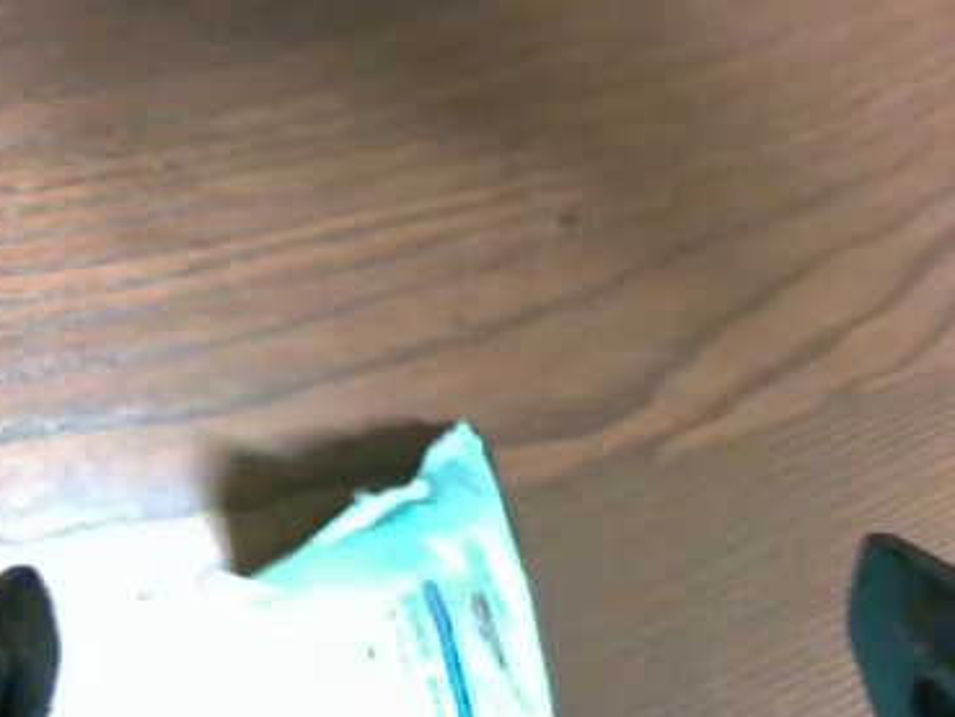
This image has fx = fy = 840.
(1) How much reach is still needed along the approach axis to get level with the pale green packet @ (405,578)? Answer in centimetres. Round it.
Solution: 10
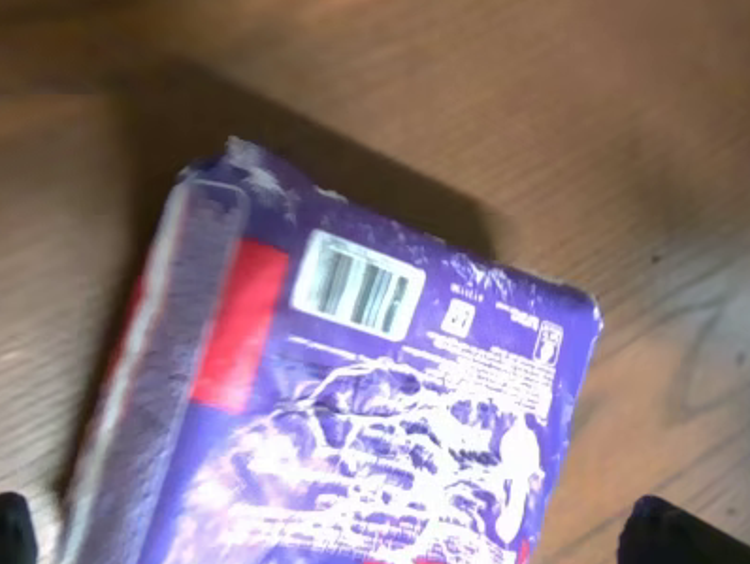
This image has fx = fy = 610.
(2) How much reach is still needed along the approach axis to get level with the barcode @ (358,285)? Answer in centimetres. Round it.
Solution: 6
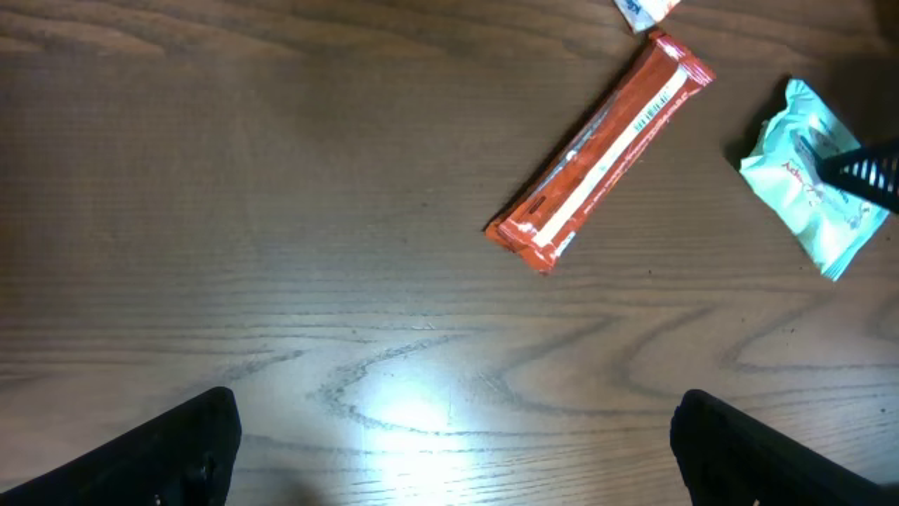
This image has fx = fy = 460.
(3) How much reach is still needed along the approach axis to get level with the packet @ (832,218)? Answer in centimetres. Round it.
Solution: 25
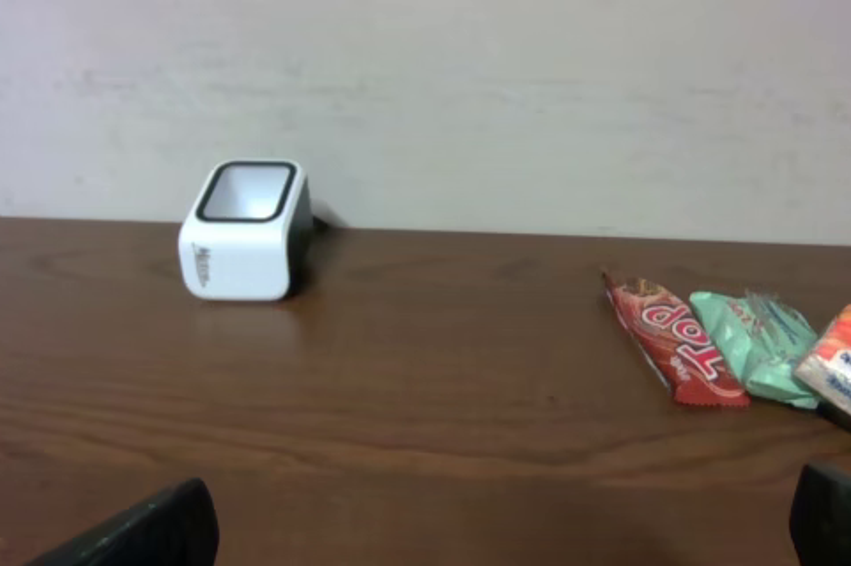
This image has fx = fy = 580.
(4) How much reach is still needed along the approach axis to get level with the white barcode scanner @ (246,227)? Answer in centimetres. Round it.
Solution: 37
